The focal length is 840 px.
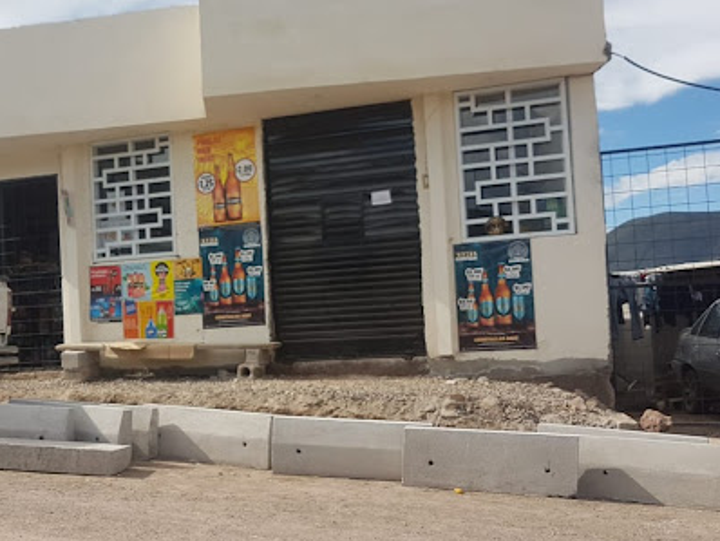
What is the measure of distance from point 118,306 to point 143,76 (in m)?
3.09

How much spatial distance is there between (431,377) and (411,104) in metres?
3.36

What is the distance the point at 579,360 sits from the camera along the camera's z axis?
989 centimetres

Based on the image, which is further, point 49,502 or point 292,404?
point 292,404

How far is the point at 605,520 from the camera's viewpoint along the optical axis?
5.87 metres

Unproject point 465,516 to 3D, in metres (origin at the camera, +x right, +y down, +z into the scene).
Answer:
(0.71, 1.66, 5.76)

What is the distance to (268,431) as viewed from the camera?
7.02 m

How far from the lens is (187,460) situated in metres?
7.24

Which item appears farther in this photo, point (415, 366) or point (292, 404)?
point (415, 366)

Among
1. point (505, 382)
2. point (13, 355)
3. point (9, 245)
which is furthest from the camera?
point (9, 245)

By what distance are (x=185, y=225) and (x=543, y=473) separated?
6.24 meters

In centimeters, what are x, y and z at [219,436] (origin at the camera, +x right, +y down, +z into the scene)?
(-122, 144, 718)

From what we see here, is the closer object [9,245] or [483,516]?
[483,516]

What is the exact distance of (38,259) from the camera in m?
11.7

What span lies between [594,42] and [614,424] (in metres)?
4.22

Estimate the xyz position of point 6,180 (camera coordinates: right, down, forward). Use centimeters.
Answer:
(-512, -131, 1169)

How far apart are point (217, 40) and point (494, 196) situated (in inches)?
150

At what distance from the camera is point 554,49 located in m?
9.67

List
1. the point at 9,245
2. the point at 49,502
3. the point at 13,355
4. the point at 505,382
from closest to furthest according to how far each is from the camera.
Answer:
the point at 49,502 < the point at 13,355 < the point at 505,382 < the point at 9,245

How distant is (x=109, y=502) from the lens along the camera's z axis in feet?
18.5

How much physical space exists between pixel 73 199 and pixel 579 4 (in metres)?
6.89

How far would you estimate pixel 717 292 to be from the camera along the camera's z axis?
11513mm

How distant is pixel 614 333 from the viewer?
1091 cm
